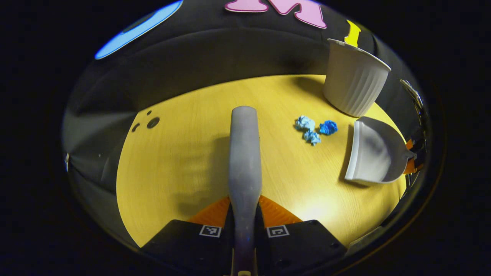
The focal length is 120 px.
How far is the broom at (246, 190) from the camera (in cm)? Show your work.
Actual size: about 3.1 cm
Edges: (228, 190), (261, 190)
Size in pixels = 261 - 228 = 33 px
Depth = focal length * actual size / size in pixels = 120 * 3.1 / 33 = 11.3 cm
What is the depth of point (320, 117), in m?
0.29
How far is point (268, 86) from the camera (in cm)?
39.1
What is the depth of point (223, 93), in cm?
38.4
